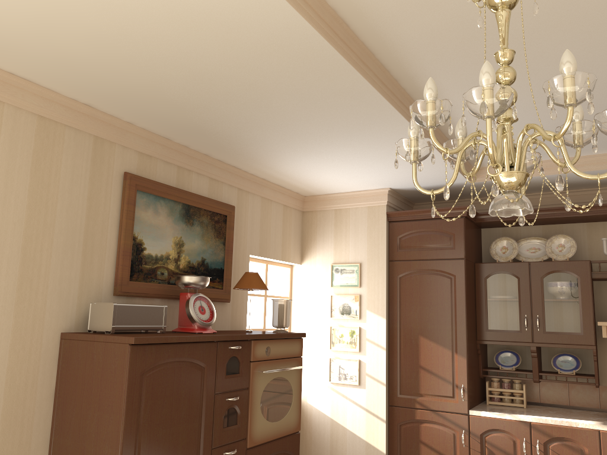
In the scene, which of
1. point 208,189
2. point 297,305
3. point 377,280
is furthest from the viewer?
point 297,305

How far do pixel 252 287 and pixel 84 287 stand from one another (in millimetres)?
1036

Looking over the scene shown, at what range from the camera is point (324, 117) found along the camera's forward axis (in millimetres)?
2773

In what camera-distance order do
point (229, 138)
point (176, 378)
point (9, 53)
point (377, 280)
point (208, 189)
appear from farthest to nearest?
1. point (377, 280)
2. point (208, 189)
3. point (229, 138)
4. point (176, 378)
5. point (9, 53)

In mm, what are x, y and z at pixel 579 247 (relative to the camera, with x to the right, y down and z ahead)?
(2145, 159, 4086)

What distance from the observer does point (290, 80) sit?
7.72 ft

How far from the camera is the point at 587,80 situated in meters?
1.03

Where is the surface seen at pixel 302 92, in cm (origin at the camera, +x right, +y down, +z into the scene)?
(-1, -64, 248)

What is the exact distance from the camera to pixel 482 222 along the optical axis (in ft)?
13.8

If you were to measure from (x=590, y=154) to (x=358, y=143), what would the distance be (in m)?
1.67

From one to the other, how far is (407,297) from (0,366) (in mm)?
2794

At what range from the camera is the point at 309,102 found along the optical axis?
259cm

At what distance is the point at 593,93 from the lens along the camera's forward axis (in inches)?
104

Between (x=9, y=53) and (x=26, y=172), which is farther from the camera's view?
(x=26, y=172)

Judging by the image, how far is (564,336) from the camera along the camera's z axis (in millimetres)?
3769

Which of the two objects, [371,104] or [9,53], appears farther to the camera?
[371,104]

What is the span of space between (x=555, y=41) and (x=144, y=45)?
1.67 meters

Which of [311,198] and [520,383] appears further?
[311,198]

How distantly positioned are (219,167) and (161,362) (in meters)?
1.58

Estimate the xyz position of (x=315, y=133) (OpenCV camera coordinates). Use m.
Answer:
(0.07, -0.54, 3.02)

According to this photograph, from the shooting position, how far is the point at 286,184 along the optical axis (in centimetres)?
422

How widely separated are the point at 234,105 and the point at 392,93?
788 millimetres

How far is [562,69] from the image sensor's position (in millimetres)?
1082
